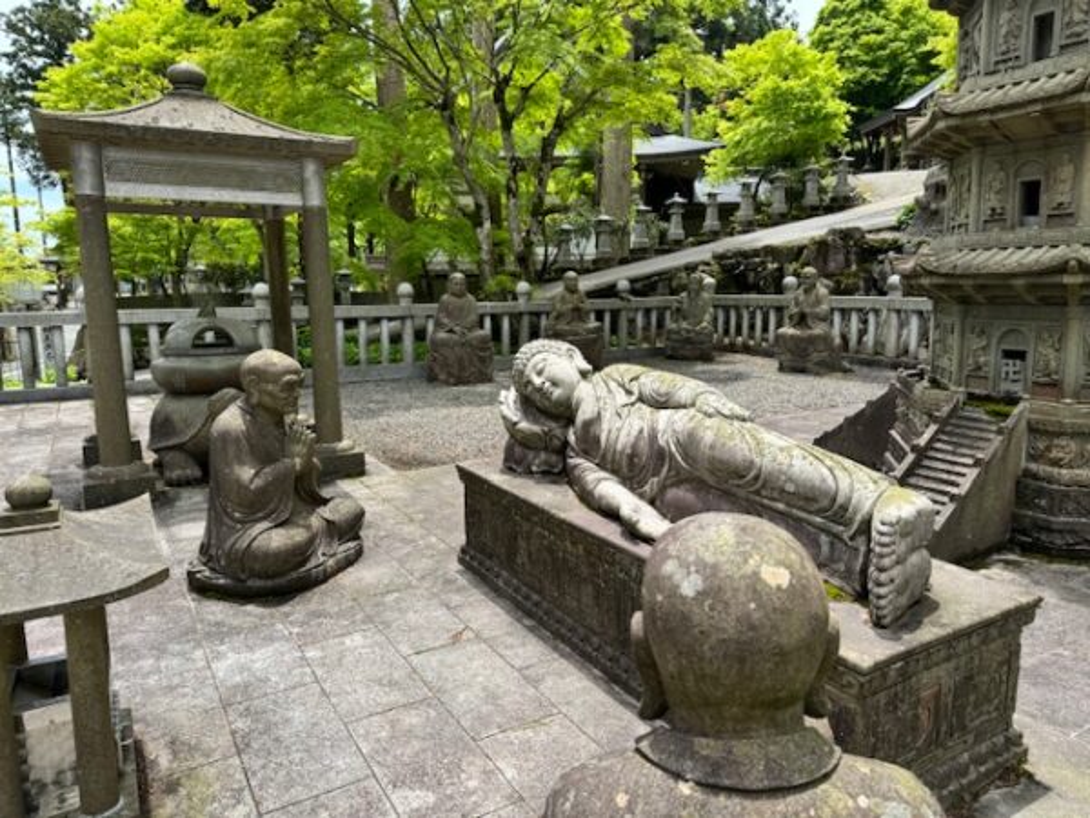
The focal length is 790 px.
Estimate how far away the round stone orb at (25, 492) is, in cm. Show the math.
Edge pixels: (3, 492), (53, 492)
Real span ≈ 18.2 cm
Span in pixels = 53 − 3 = 50 px
Distance from the camera = focal length × real span ÷ span in pixels = 790 × 18.2 ÷ 50 = 287.6 cm
